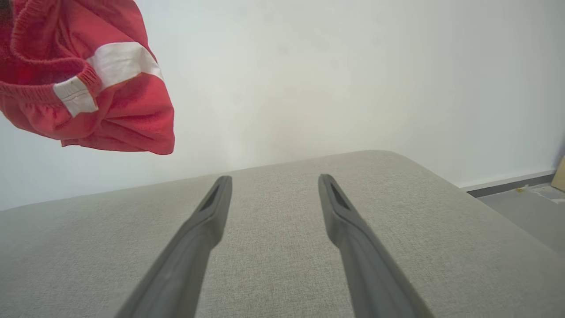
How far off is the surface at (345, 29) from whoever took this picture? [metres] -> around 0.556 metres
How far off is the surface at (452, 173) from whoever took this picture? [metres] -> around 0.763 metres
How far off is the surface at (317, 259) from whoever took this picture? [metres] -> around 0.255 metres
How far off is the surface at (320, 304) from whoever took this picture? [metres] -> around 0.212 metres
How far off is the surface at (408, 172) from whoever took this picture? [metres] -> around 0.429 metres
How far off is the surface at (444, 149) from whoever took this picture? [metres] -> around 0.722 metres
